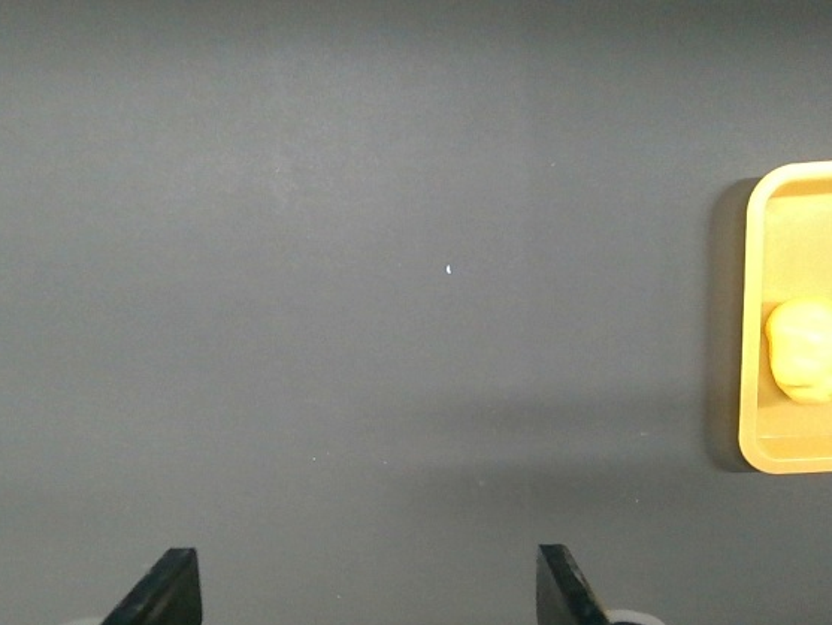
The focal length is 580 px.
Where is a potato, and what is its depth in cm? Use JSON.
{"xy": [813, 350], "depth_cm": 46.5}
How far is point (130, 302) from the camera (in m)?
0.52
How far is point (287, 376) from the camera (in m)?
0.53
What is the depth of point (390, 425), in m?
0.53
